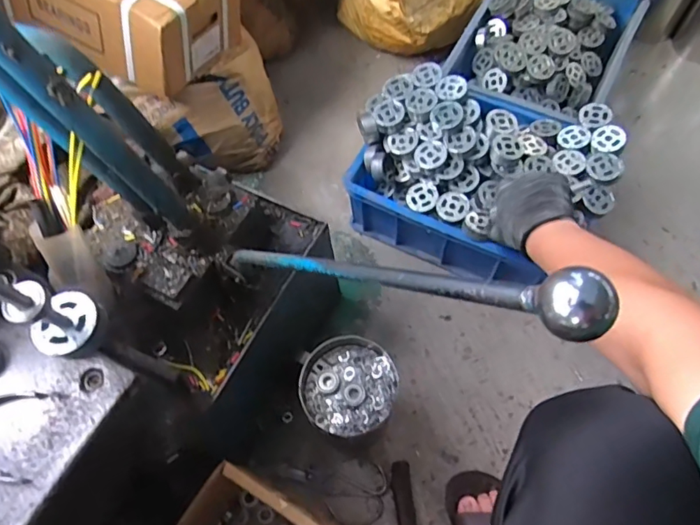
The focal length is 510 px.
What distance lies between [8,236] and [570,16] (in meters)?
1.057

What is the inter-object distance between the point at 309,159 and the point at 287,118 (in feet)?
0.411

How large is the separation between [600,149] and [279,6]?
0.780 metres

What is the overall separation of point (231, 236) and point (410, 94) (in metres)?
0.434

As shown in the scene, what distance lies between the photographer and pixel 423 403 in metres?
0.841

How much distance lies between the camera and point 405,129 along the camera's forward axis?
0.855 meters

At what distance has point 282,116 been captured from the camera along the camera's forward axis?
3.674 ft

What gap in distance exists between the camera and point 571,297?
0.612 ft

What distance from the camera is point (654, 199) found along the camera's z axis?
991mm

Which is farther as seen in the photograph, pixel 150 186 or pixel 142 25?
pixel 142 25

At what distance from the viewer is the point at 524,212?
649mm

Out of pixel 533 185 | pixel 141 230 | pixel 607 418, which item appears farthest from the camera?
pixel 533 185

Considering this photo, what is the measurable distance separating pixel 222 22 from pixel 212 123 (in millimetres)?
173

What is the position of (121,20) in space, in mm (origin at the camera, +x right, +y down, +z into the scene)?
(-343, -364, 776)

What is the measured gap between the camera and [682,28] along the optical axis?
112.3cm

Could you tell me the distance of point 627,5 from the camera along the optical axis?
1043 mm

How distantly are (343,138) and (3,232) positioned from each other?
0.660 metres

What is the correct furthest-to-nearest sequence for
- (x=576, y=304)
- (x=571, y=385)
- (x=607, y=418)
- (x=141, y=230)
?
(x=571, y=385)
(x=141, y=230)
(x=607, y=418)
(x=576, y=304)

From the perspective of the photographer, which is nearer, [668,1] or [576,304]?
[576,304]

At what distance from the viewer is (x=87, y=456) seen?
0.417m

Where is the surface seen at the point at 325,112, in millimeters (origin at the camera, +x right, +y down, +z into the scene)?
(-54, -337, 1137)

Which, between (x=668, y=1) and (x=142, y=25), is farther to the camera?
(x=668, y=1)

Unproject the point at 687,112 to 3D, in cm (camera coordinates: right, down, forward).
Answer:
(79.5, -35.3, 116.3)
